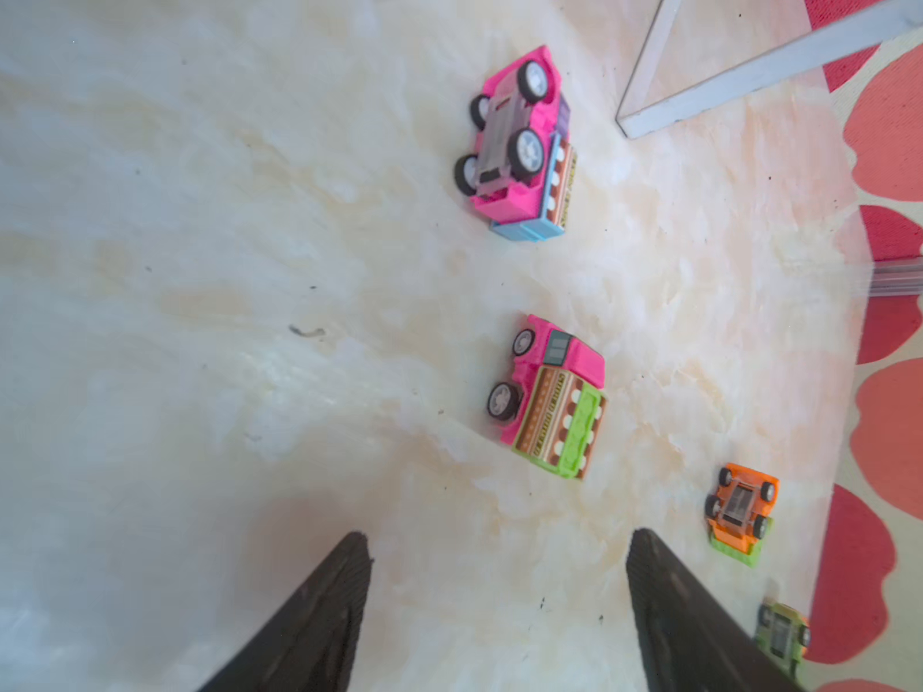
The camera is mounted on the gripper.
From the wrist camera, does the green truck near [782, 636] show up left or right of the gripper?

Right.

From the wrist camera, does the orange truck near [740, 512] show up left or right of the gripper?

Right.

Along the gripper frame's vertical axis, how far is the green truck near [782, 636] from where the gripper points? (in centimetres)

24 centimetres down.

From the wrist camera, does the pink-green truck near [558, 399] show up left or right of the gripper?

Right.

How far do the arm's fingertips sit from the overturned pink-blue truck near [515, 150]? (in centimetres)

11 centimetres.

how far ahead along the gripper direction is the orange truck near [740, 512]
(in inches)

4 inches.

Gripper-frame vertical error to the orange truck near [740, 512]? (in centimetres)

12 centimetres down.

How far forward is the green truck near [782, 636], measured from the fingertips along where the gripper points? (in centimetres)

11 centimetres.

